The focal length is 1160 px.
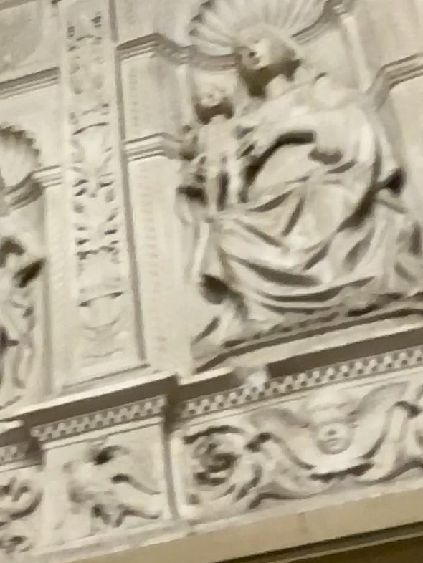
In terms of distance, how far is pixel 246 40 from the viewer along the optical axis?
8.27ft

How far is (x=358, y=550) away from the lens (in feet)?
5.52

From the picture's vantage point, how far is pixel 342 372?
196 centimetres

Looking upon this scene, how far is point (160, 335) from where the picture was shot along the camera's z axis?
215 cm

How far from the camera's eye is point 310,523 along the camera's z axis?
169cm

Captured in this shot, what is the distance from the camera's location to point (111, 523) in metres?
1.90

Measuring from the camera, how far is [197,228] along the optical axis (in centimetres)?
223

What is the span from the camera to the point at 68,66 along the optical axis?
2603mm

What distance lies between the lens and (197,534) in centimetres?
175
